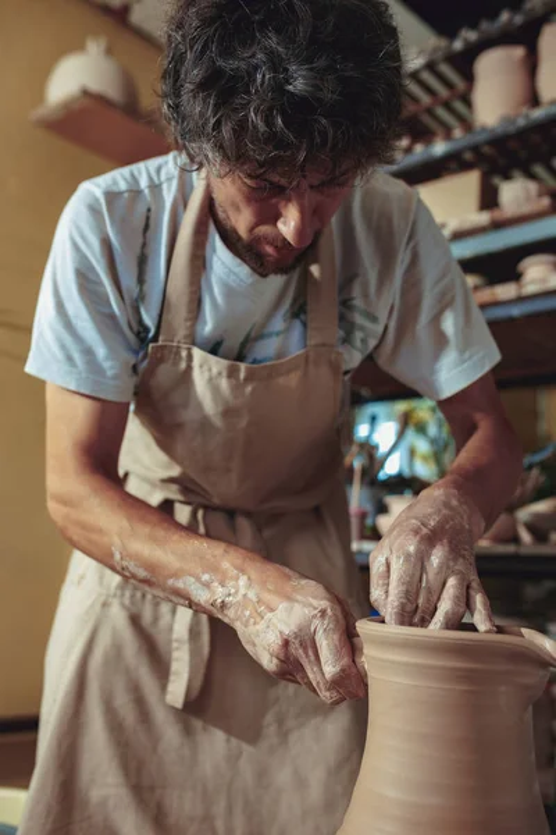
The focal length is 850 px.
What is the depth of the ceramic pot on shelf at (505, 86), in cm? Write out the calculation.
Edges: (495, 47), (495, 124)
Actual span ≈ 26.0 cm
Span in the image = 124 − 47 = 77 px
Depth = focal length × actual span / span in the image = 850 × 26.0 / 77 = 287.0 cm
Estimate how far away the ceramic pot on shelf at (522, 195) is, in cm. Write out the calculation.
Edges: (497, 199), (546, 189)
Actual span ≈ 15.7 cm
Span in the image = √((546 − 497)² + (199 − 189)²) = 50 px
Depth = focal length × actual span / span in the image = 850 × 15.7 / 50 = 266.9 cm
